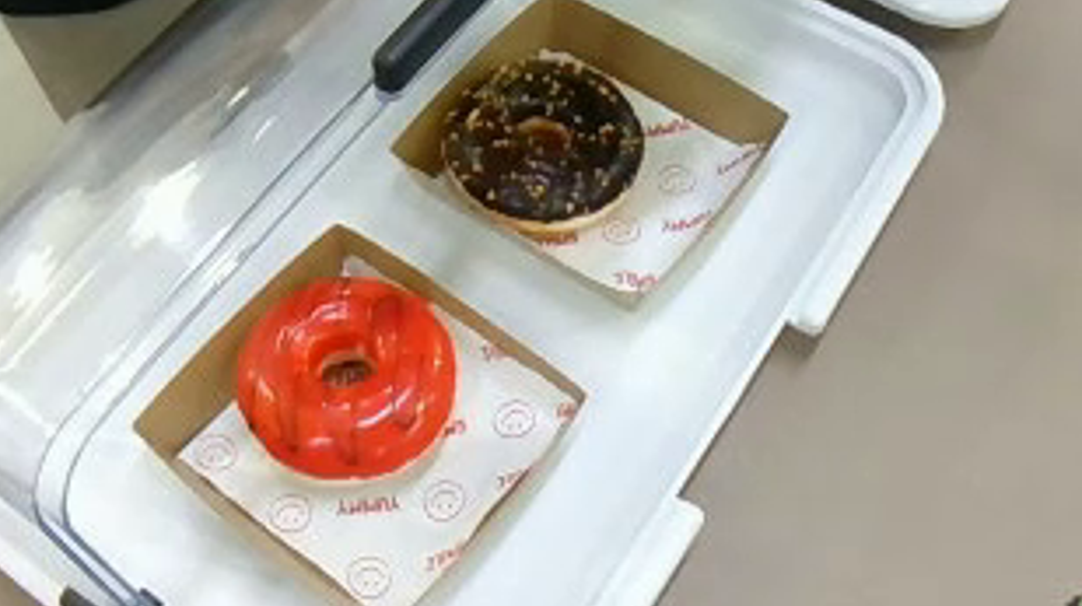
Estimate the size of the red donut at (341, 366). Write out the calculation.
Physical size ≈ 8.8 cm
Opposite edges: (239, 378), (453, 378)
Size in pixels = 453 − 239 = 214 px
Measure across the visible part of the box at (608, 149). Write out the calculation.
Physical size ≈ 14.5 cm
Opposite edges: (466, 64), (724, 219)
Size in pixels = √((724 − 466)² + (219 − 64)²) = 301 px
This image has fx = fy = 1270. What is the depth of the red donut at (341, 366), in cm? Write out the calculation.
Depth = focal length × physical size ÷ size in pixels = 1270 × 8.8 ÷ 214 = 52.2 cm
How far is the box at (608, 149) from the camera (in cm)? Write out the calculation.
Depth = focal length × physical size ÷ size in pixels = 1270 × 14.5 ÷ 301 = 61.2 cm
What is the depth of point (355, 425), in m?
0.50
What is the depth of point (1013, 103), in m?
0.65
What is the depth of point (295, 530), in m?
0.50
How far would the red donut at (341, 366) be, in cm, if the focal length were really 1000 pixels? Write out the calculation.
Depth = focal length × physical size ÷ size in pixels = 1000 × 8.8 ÷ 214 = 41.1 cm
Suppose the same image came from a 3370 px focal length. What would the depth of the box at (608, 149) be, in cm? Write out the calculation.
Depth = focal length × physical size ÷ size in pixels = 3370 × 14.5 ÷ 301 = 162.3 cm
